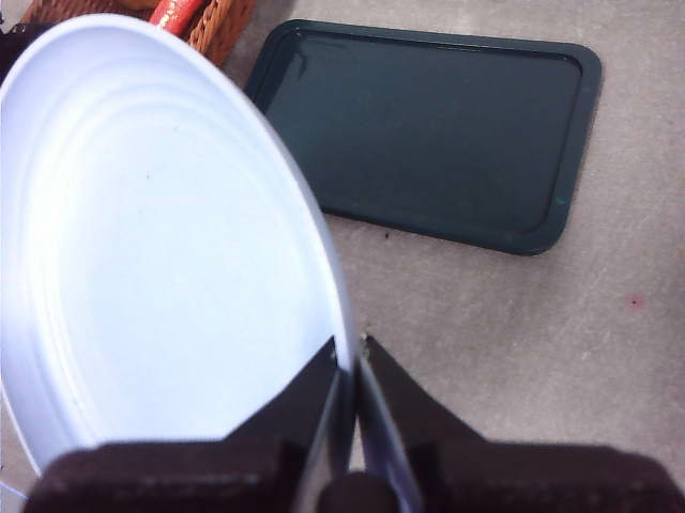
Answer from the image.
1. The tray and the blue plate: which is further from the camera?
I'd go with the tray.
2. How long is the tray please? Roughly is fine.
Roughly 28 cm at its longest.
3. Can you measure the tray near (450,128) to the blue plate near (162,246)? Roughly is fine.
Roughly 25 cm.
